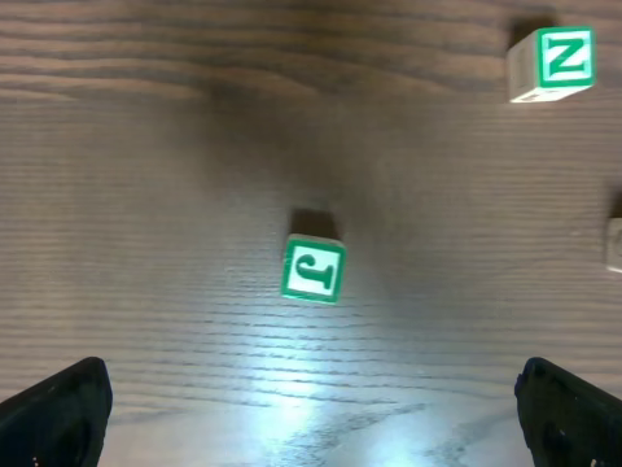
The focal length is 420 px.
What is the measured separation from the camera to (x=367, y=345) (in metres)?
0.245

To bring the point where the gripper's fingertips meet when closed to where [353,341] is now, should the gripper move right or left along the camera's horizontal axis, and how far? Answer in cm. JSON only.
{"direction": "right", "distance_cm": 2.6}

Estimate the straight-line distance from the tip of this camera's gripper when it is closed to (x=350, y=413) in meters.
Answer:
0.171

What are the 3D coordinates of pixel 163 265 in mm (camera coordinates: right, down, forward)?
(-84, 18, 240)

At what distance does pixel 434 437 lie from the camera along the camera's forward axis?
0.251m

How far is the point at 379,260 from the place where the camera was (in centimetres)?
24.1

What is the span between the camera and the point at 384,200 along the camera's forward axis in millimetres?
239

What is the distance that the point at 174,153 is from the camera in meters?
0.235

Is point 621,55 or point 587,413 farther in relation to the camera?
point 621,55

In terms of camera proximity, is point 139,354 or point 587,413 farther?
point 139,354

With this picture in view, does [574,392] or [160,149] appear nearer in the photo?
[574,392]

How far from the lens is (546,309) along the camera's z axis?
0.245 meters

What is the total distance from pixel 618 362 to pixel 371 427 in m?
0.152

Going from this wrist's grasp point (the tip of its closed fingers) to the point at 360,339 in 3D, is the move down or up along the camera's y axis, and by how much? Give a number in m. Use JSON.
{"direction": "down", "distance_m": 0.028}

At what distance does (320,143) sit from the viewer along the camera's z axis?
23.6 cm

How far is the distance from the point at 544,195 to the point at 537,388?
185 mm

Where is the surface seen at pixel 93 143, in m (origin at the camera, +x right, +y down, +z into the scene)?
(-0.121, -0.050, 0.234)

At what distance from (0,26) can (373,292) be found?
0.255 metres

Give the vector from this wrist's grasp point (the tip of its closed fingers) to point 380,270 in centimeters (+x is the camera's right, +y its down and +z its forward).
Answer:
(4.1, -1.3, 14.7)

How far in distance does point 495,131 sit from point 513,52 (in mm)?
42

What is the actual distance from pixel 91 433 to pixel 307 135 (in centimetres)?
18.1

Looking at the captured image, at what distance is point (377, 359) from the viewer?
0.808 ft

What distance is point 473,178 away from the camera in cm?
23.8

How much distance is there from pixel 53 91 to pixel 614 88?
0.315 m

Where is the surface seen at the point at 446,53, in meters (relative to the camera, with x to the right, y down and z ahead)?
(0.075, -0.100, 0.233)
